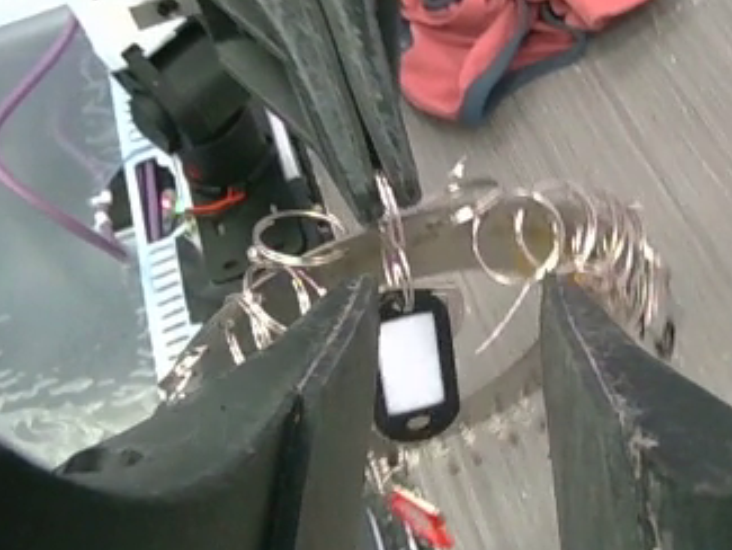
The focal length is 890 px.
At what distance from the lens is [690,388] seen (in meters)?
0.09

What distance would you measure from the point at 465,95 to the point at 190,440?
56.2 centimetres

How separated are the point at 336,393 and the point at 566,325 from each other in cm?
3.7

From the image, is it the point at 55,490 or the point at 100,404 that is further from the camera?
the point at 100,404

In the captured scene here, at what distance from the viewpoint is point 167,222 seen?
67.0 centimetres

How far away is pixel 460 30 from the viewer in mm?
661

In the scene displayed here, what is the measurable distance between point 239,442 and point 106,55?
1.661ft

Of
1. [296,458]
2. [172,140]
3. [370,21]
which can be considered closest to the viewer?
[296,458]

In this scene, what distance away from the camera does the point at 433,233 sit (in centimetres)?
20.4

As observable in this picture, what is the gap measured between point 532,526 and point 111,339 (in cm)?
30.9

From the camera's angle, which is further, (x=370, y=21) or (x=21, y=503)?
(x=370, y=21)

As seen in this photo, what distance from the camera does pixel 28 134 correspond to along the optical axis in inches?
29.36

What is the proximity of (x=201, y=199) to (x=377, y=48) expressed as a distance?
1.588 ft

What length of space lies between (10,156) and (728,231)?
0.56m

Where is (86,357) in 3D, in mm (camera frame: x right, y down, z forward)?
(-186, 54, 628)

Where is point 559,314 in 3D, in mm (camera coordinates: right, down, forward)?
(27, 6, 124)

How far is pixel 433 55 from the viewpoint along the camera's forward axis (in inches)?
26.04

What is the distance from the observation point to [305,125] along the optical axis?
21.3cm

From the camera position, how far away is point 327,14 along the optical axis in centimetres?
18.4

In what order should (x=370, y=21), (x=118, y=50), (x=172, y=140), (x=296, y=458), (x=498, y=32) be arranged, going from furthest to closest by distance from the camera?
(x=498, y=32)
(x=172, y=140)
(x=118, y=50)
(x=370, y=21)
(x=296, y=458)

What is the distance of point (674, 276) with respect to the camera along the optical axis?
558 millimetres

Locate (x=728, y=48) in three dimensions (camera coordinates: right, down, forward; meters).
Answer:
(0.276, -0.171, 0.635)
